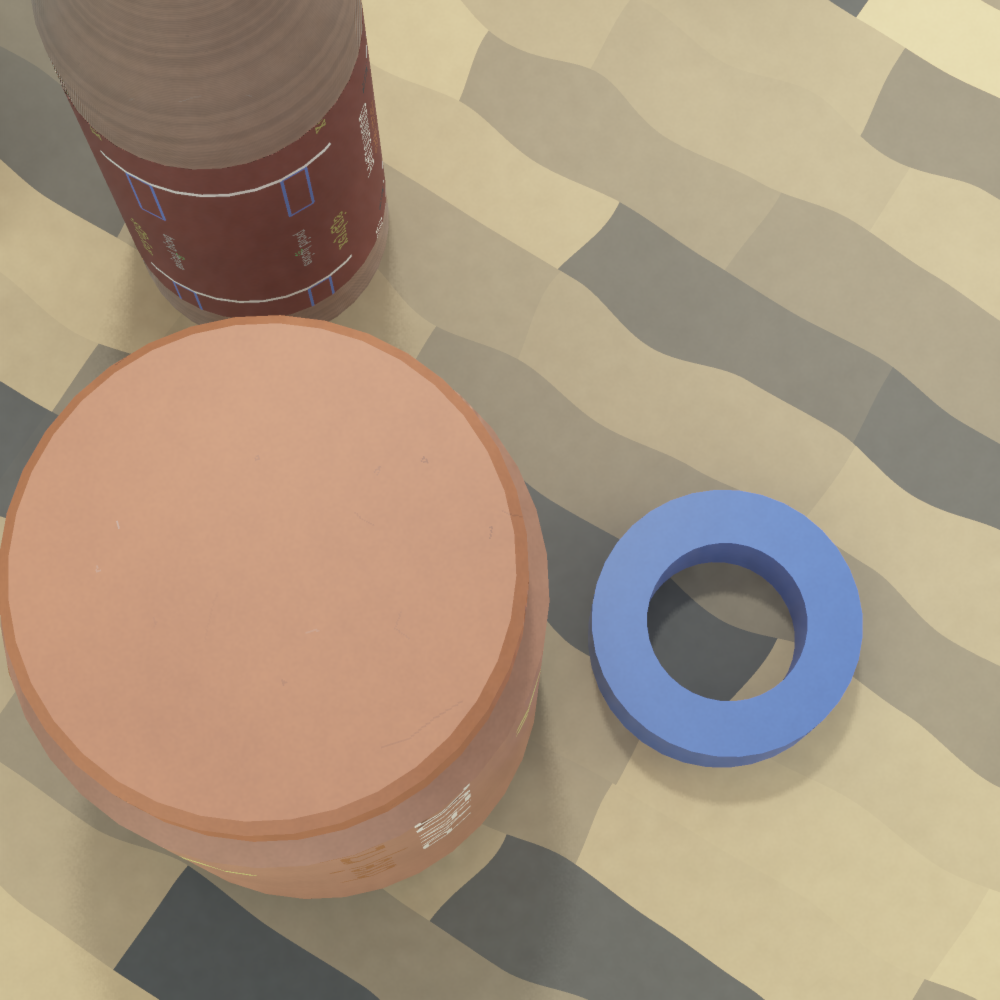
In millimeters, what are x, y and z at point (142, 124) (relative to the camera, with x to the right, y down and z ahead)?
(-59, -61, 358)

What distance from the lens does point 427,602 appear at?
1.103 feet

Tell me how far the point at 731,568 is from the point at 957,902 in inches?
3.21

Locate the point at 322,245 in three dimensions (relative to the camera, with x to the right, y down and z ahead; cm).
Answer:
(-3.5, -5.0, 42.6)

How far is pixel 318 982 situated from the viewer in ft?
1.434

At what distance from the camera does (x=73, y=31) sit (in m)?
0.351

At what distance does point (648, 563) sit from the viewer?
438 millimetres

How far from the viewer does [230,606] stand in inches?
13.23

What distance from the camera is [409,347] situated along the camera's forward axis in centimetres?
46.8

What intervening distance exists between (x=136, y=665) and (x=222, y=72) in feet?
0.313

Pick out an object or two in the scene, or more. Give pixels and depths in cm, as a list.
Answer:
- jar (278, 604): 33.6 cm

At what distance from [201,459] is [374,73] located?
16.7 cm

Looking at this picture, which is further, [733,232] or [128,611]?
[733,232]

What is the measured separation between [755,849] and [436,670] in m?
0.133

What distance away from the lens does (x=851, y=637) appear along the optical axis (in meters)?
0.434

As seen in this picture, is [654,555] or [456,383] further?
[456,383]

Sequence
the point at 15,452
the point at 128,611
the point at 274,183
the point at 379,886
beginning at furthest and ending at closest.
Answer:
the point at 15,452, the point at 379,886, the point at 274,183, the point at 128,611

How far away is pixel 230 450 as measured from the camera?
34.2cm
